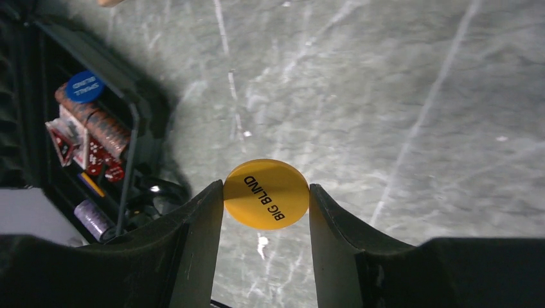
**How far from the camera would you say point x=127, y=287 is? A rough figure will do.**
0.06 meters

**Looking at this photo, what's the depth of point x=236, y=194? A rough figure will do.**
0.15 meters

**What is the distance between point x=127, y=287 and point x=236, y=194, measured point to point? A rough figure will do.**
0.09 meters

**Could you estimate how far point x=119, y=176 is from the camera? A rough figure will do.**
0.41 meters

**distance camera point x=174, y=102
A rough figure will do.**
0.32 meters

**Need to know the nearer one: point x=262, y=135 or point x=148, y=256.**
point x=148, y=256

